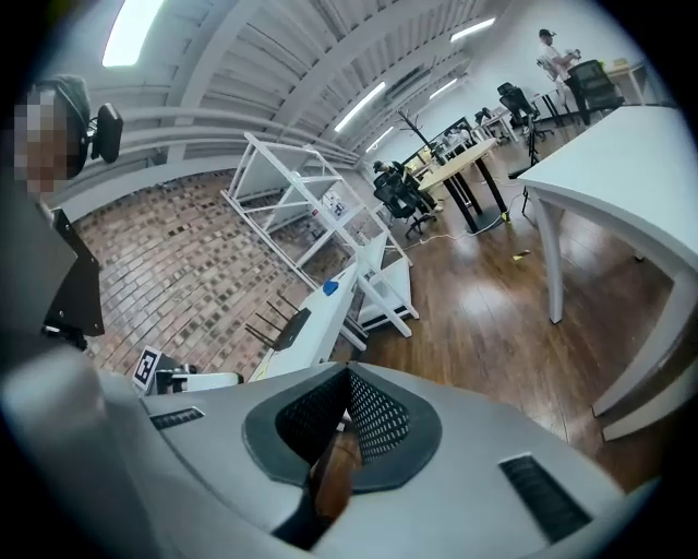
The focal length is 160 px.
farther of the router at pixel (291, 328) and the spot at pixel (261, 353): The spot at pixel (261, 353)
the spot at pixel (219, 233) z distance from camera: 1.10 m
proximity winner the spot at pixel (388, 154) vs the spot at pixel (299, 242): The spot at pixel (299, 242)
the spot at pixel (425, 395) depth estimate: 0.06 m
